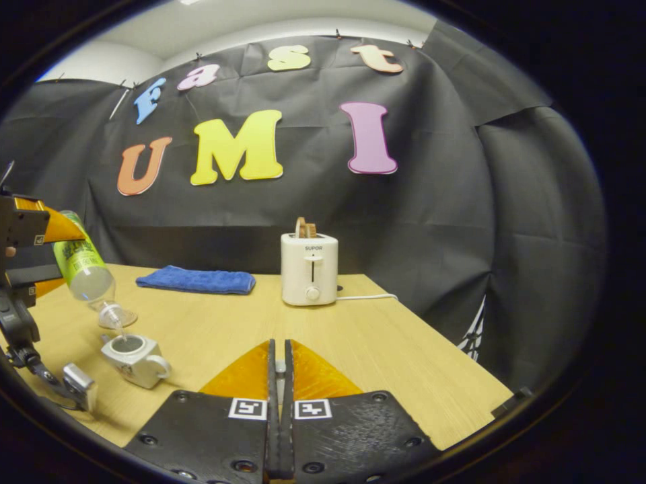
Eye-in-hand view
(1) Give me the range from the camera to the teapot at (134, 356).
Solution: 11.4 cm
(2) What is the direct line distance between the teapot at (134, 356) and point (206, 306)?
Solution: 30.1 cm
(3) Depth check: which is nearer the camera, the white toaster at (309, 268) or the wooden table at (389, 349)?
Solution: the wooden table
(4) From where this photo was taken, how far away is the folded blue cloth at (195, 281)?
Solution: 50.4 cm
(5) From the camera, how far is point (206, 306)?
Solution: 40.3 cm
